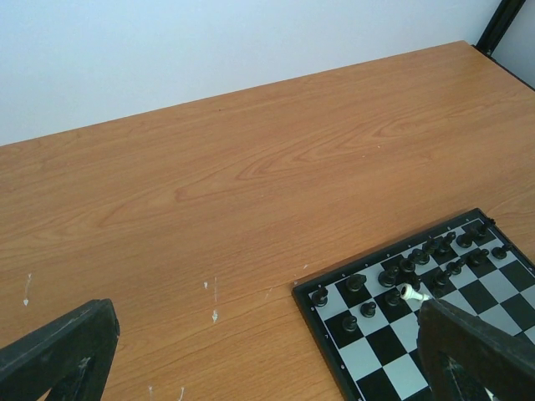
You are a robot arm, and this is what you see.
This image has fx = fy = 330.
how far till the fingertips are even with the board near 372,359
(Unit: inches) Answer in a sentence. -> Along the tool axis, the board near 372,359 sits beyond the tool tip by 6.2 inches.
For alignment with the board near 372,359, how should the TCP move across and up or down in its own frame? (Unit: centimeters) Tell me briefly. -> The gripper should go 10.7 centimeters right and 21.0 centimeters down.
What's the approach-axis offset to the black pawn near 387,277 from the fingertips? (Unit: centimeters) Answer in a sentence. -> Looking down the gripper's axis, the fingertips are behind the black pawn near 387,277 by 22.3 centimeters.
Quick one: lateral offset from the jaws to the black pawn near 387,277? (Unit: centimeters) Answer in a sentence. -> The lateral offset of the black pawn near 387,277 from the gripper fingertips is 13.5 centimeters right.
